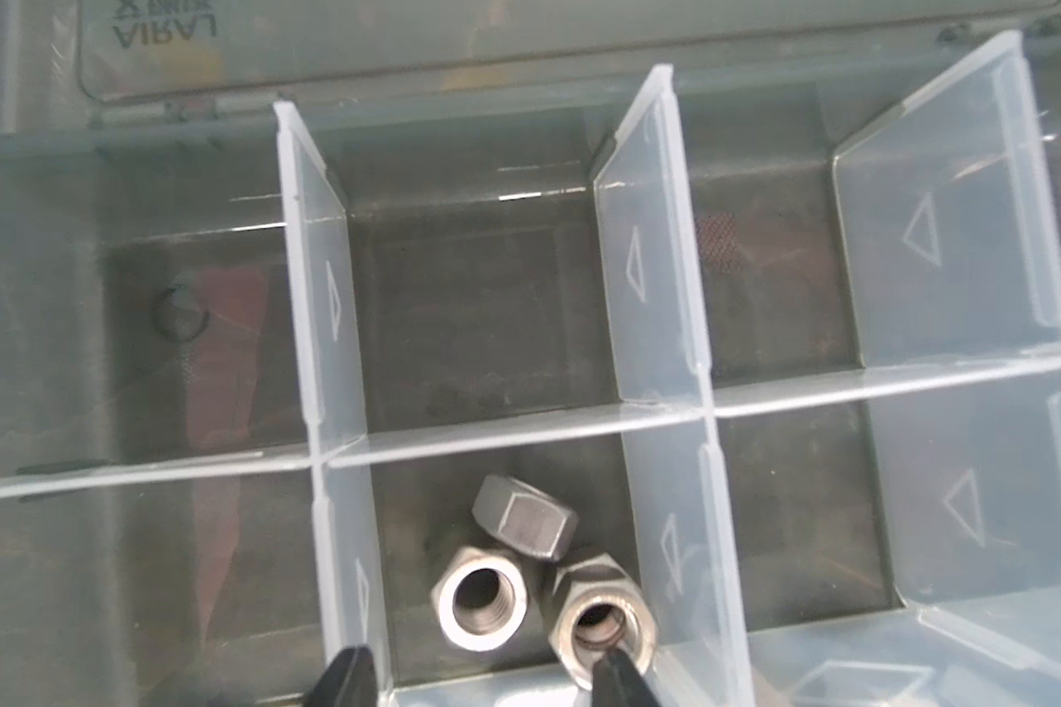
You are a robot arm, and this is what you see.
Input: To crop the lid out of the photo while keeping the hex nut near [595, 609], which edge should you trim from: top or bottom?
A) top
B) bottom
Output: A
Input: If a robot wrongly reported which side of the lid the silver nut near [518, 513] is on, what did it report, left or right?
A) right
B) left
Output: B
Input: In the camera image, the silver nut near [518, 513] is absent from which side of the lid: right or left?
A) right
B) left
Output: B
